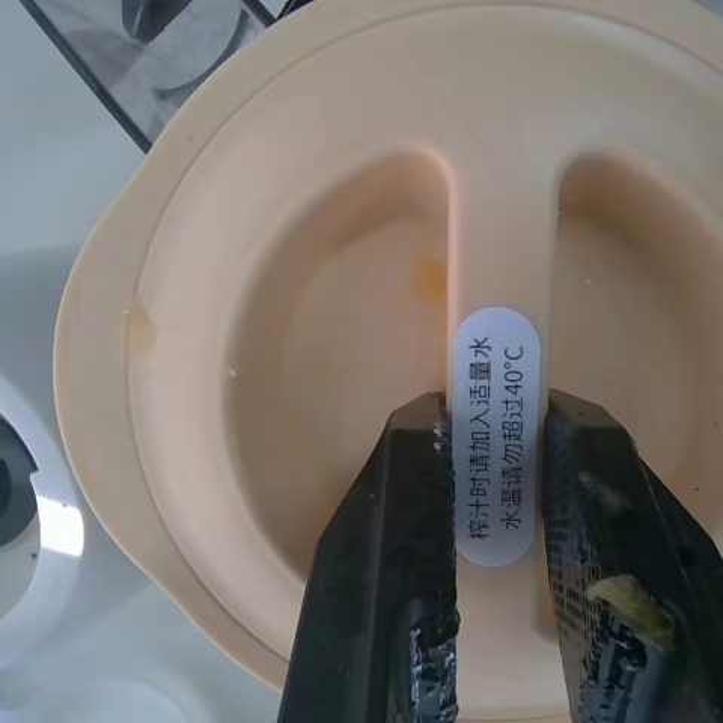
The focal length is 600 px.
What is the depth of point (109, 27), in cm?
25.2
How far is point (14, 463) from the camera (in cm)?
15.1
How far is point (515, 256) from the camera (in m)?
0.09
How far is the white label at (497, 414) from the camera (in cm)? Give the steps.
True span ≈ 4.1 cm
Opposite edges: (497, 308), (497, 565)
Span in the image = 565 - 308 = 257 px
Distance from the camera = focal length × true span / span in the image = 600 × 4.1 / 257 = 9.6 cm
